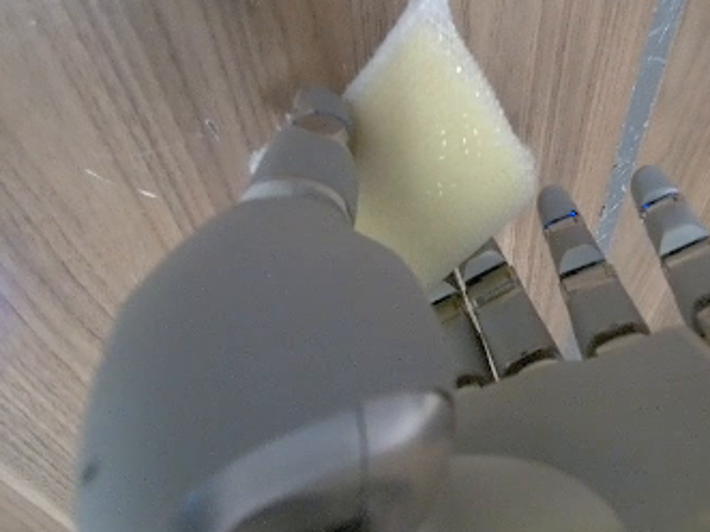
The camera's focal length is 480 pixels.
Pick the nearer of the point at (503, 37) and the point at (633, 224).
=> The point at (503, 37) is closer.
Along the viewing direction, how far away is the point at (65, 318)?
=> That's 22.8 cm.
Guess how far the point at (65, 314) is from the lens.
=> 22.7 cm or so.
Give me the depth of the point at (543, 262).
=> Maybe 30.1 cm.
